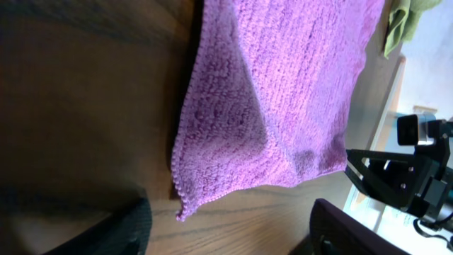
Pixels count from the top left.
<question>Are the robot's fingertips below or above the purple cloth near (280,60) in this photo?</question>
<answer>below</answer>
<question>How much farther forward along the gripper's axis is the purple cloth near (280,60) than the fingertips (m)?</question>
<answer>0.081</answer>
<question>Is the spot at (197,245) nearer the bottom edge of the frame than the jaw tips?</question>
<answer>yes</answer>
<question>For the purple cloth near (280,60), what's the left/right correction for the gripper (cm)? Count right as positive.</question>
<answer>3.4</answer>
